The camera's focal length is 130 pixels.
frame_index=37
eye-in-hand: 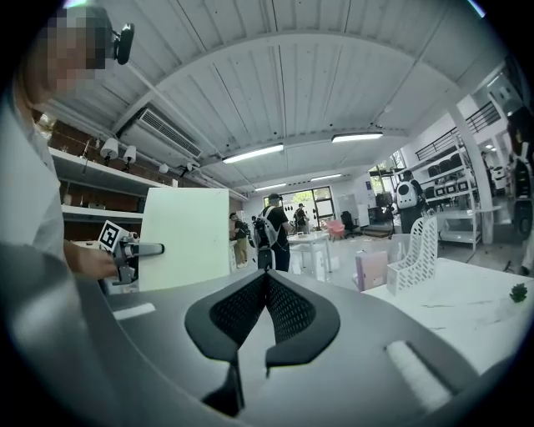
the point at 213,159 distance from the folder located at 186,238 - 2.89 metres
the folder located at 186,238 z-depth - 0.27 metres
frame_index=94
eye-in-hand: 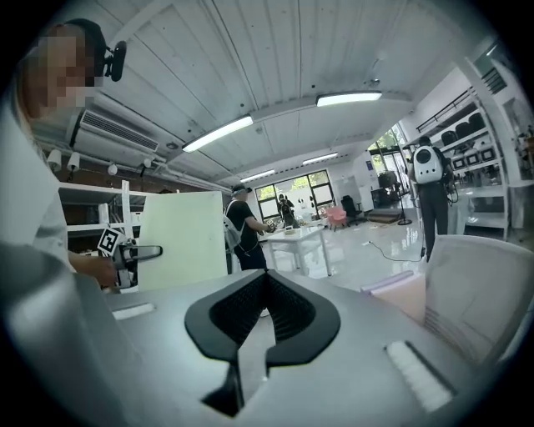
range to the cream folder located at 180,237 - 0.29 metres
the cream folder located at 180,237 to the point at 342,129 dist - 3.97 metres
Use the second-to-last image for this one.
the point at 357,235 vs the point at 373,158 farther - The point at 357,235
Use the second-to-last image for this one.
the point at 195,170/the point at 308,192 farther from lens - The point at 308,192
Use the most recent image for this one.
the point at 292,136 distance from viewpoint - 2.86 metres
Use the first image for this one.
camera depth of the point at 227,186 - 4.57 metres
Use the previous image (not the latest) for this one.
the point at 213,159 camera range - 2.68 metres
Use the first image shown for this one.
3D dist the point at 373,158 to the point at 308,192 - 2.89 metres
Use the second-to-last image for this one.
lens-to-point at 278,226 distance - 1.71 metres
